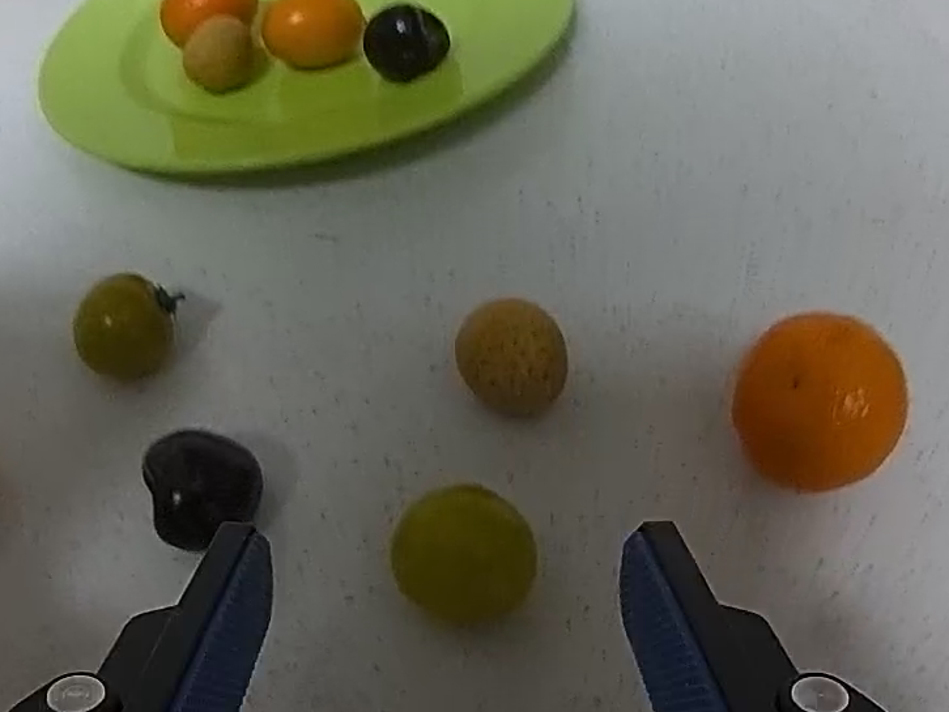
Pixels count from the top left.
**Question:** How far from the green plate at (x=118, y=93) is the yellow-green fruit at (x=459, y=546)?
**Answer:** The distance is about 23.0 centimeters.

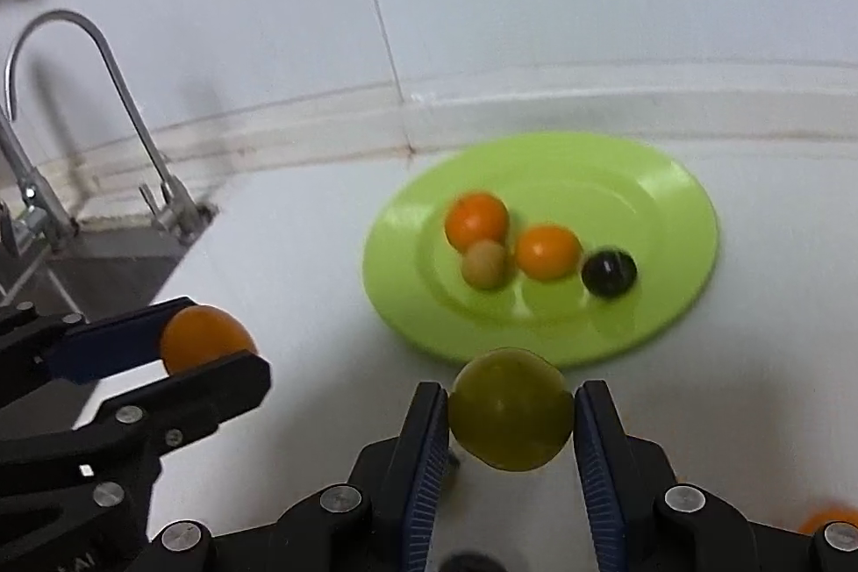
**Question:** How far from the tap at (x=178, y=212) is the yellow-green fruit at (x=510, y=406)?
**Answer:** The distance is about 46.1 centimeters.

